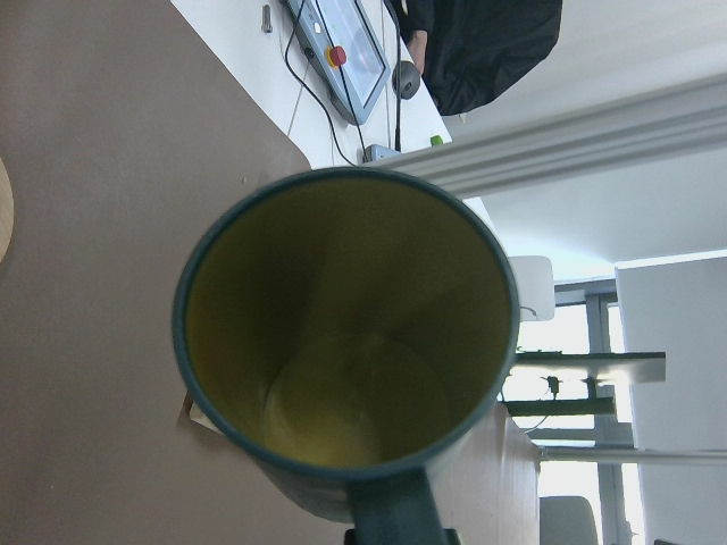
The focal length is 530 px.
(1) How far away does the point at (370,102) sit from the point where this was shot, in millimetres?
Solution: 955
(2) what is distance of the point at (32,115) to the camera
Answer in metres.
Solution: 0.331
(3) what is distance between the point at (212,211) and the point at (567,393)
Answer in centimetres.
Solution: 112.7
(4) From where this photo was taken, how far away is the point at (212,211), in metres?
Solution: 0.464
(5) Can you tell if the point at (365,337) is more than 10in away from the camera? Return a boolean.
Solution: False
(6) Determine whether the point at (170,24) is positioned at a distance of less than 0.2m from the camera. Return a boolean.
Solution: False
